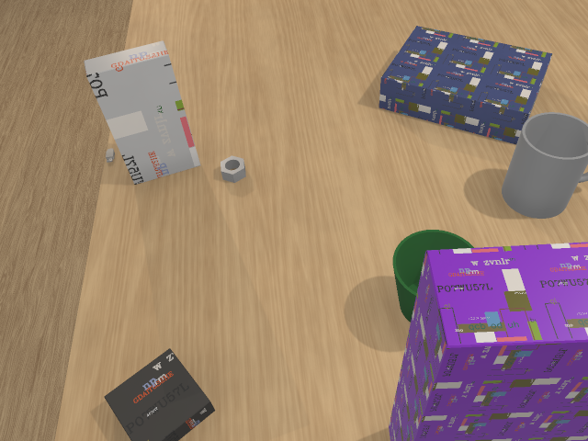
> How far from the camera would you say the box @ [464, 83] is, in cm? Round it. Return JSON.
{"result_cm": 73}
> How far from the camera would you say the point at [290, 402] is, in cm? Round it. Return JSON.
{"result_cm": 52}
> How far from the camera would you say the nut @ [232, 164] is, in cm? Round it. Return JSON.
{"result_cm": 73}
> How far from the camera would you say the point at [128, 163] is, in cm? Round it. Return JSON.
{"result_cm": 70}
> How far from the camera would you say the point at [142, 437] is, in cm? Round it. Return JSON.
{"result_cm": 48}
